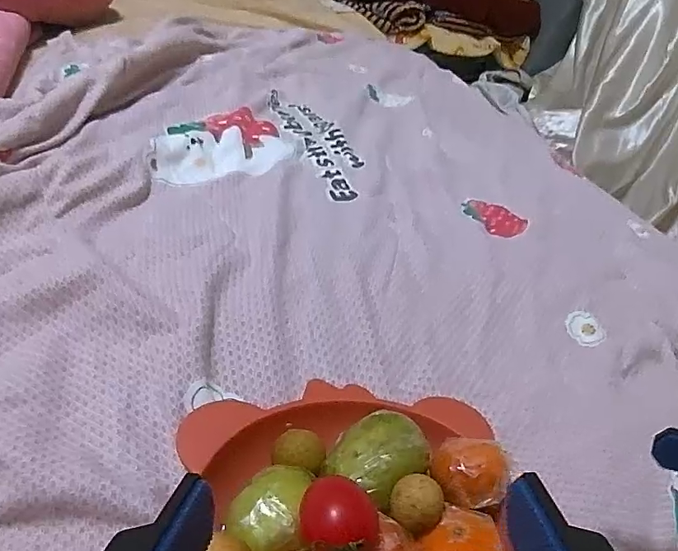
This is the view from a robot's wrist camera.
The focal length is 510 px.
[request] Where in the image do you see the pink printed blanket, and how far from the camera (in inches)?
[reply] (x=111, y=284), 10.3 inches
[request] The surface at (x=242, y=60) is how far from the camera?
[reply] Approx. 25.8 inches.
